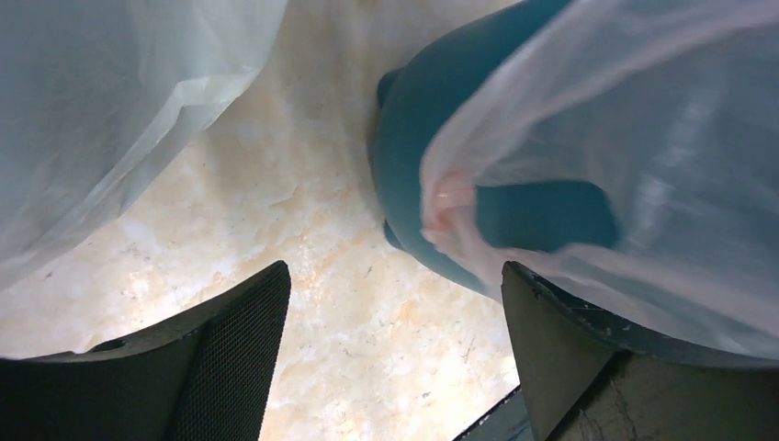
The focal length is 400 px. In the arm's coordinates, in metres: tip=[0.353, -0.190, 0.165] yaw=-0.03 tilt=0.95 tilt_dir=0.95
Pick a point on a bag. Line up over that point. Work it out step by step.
Bag: pixel (628, 106)
Spot straight below the gripper: (256, 227)
Gap right in the picture ≈ 0.050 m
Gap up in the picture ≈ 0.059 m
Picture right, in the arm's axes = (cos(yaw), sin(yaw)) = (cos(-0.03), sin(-0.03)) = (1.000, -0.030)
Picture up, in the arm's axes = (-sin(yaw), cos(yaw)) = (0.030, 1.000)
Move = gap right × picture right + gap up × picture up = 0.050 × (1.000, -0.030) + 0.059 × (0.030, 1.000) = (0.052, 0.057) m
Goal = tip + move = (0.353, -0.190) + (0.052, 0.057) = (0.405, -0.133) m
Length of the move = √(0.052² + 0.057²) = 0.077 m
Lined up already (within 0.02 m)? 0.077 ≥ 0.02, so no
